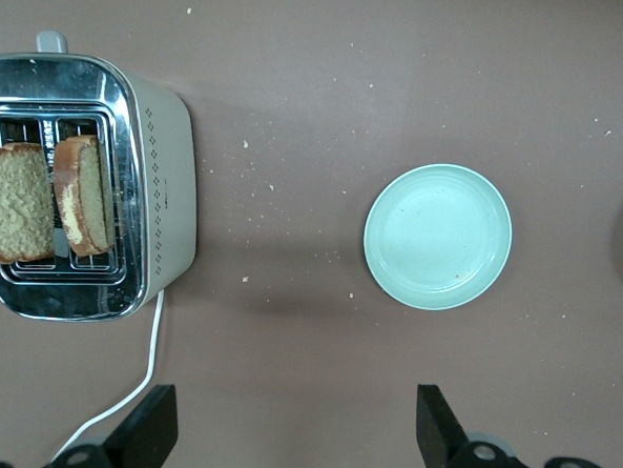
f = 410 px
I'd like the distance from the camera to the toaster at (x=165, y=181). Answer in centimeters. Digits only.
43.1
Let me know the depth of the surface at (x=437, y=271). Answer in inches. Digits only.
22.2
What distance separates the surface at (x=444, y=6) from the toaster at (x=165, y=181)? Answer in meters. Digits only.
0.403
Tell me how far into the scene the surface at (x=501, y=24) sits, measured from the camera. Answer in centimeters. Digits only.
50.9
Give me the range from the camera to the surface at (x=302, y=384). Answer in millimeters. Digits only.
604
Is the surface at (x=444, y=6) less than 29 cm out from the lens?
Nope.
